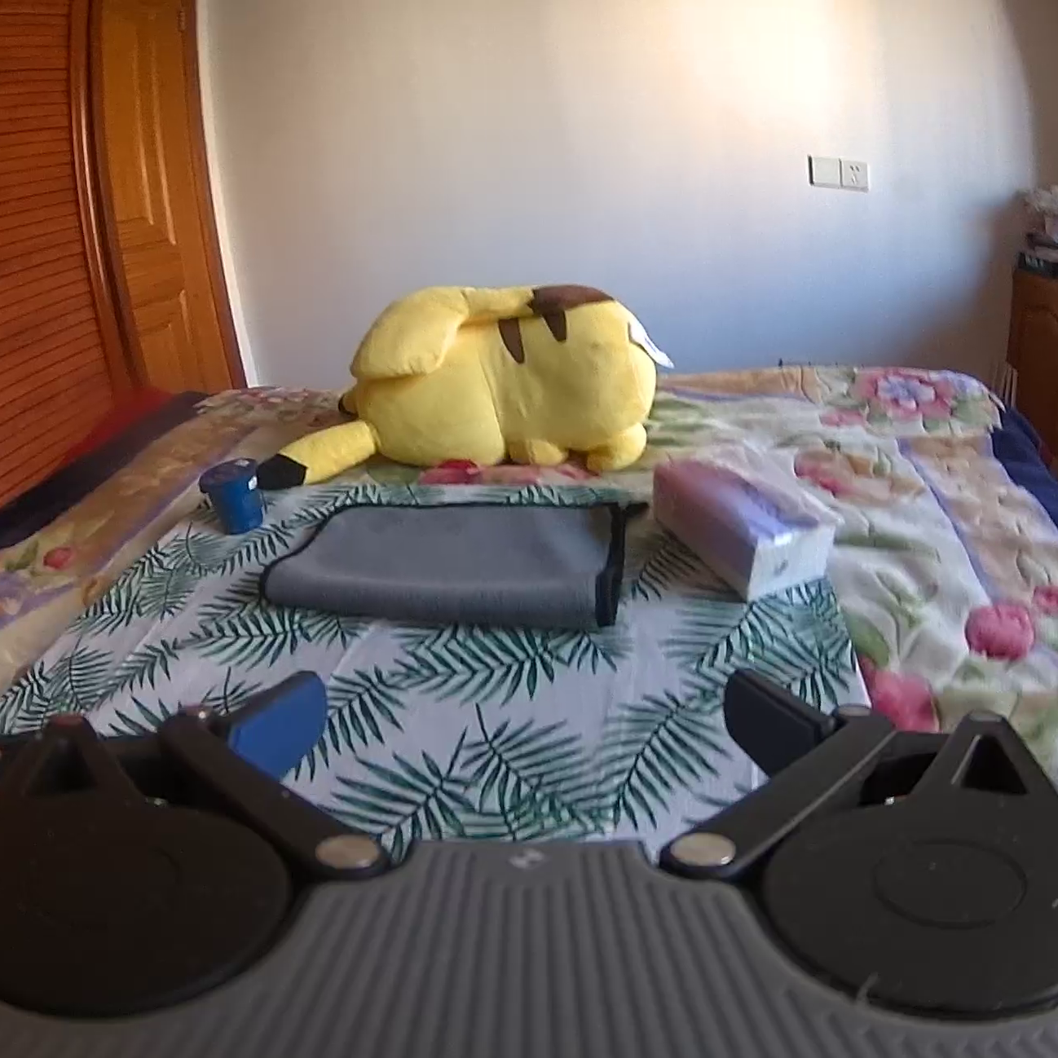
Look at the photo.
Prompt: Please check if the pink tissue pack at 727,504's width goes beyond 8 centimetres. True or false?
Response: true

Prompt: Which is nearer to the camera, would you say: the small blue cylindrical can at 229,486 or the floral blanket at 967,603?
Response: The floral blanket.

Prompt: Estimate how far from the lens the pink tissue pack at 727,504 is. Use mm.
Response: About 460 millimetres from the camera.

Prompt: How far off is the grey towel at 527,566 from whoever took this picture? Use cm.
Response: Approximately 49.0 centimetres.

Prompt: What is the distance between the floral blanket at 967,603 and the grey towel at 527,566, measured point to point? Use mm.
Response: Straight line: 398 millimetres.

